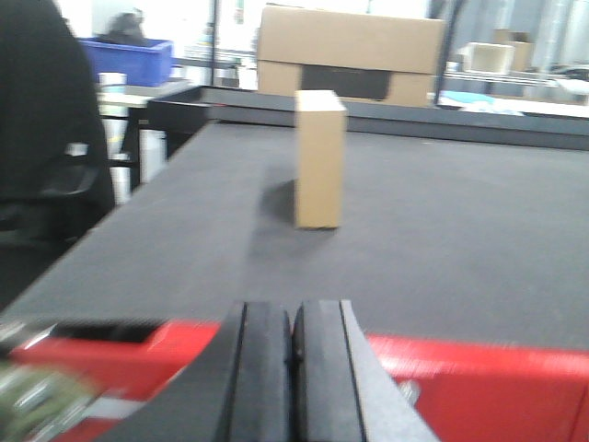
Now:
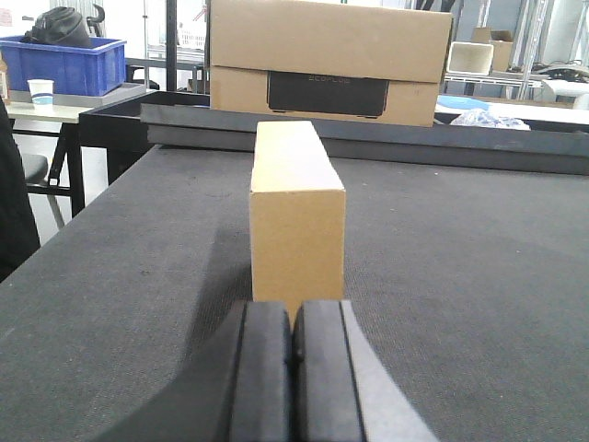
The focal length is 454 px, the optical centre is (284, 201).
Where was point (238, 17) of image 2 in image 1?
[280, 19]
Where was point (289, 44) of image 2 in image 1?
[321, 41]
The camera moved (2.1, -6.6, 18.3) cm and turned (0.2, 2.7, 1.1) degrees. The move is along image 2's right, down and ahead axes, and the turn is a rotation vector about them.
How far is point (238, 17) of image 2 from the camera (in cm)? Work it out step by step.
In image 1: (280, 19)
Lens distortion: small
Corrected for the turn = (280, 19) rotated by (-0.2, -2.7, -1.1) degrees = (255, 21)
Parallax in x = 255 − 238 = 17 px
Pixels from centre = 255 − 284 = -29 px
Depth = (focal length × move right − pixels from centre × move ahead) / parallax = (454 × 2.1 − (-29) × 18.3) / 17 = (953.4 − (-530.7)) / 17 = 1484.1 / 17 = 87.3 cm
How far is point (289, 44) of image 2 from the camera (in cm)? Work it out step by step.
In image 1: (321, 41)
Lens distortion: small
Corrected for the turn = (321, 41) rotated by (-0.2, -2.7, -1.1) degrees = (296, 43)
Parallax in x = 296 − 289 = 7 px, too small to triangulate
Depth ≈ 89.8 cm
